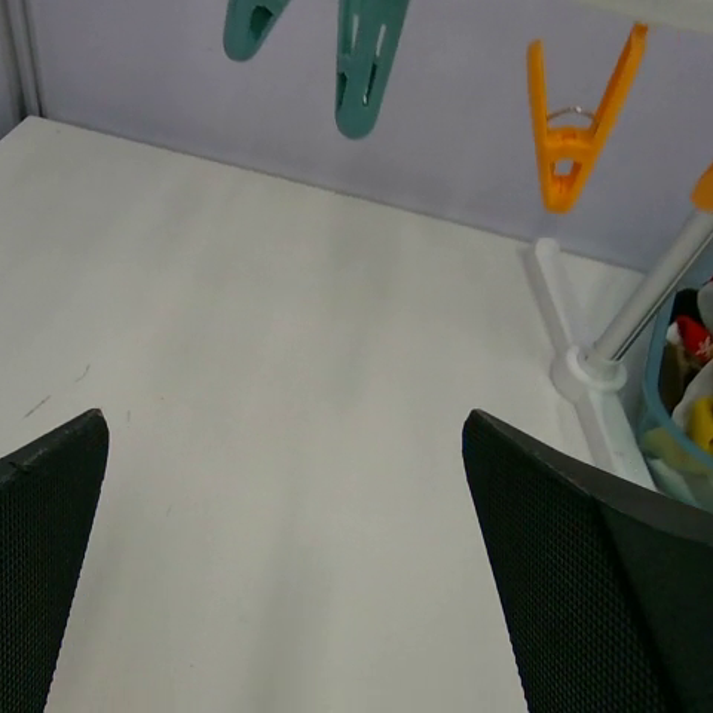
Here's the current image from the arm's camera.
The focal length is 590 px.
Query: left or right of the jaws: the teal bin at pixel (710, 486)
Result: Right.
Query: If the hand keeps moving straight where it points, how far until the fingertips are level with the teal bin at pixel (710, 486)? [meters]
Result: 0.106 meters.
